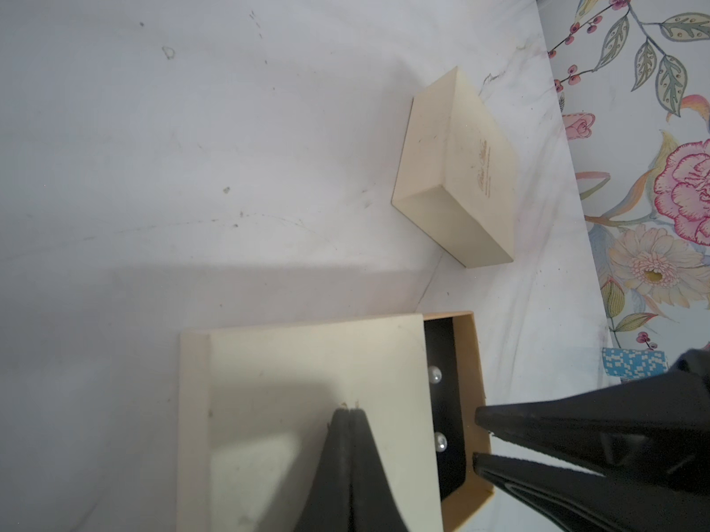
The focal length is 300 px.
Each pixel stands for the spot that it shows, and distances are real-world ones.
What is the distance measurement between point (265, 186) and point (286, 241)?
24 millimetres

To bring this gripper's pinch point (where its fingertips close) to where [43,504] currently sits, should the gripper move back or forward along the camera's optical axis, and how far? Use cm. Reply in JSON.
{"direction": "back", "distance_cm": 1.9}

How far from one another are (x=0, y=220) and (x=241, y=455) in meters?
0.087

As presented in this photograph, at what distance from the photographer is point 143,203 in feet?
0.327

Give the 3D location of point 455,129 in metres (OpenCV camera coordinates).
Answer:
(0.061, -0.078, 0.180)

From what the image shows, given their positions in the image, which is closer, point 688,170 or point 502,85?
point 502,85

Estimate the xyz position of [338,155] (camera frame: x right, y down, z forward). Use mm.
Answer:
(-9, -57, 162)

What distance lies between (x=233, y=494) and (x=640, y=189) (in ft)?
2.334

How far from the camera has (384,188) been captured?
0.183 meters

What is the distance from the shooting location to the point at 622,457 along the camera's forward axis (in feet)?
0.388

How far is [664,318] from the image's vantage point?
1.721 feet

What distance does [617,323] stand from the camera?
57.2 centimetres

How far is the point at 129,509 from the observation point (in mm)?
88

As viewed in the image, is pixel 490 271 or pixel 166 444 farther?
pixel 490 271

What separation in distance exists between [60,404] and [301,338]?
2.66 inches

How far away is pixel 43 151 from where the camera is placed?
0.085 metres

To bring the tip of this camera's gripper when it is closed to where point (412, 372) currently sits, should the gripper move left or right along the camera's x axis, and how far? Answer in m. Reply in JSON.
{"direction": "right", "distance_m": 0.023}

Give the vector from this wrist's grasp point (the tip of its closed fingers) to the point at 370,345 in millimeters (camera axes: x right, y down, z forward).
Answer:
(7, -23, 9)

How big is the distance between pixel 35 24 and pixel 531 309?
0.376m

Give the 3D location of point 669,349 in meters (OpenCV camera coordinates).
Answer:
(0.545, 0.135, 0.526)

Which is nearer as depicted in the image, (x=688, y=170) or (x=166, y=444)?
(x=166, y=444)

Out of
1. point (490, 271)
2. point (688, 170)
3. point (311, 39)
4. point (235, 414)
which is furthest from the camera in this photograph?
point (688, 170)

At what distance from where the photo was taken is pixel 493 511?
8.52 inches

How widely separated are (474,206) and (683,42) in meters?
0.593

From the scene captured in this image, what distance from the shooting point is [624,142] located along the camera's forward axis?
525 mm

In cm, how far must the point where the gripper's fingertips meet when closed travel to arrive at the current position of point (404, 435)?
2.5

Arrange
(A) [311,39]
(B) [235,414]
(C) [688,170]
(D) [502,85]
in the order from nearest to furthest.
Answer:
(B) [235,414] < (A) [311,39] < (D) [502,85] < (C) [688,170]
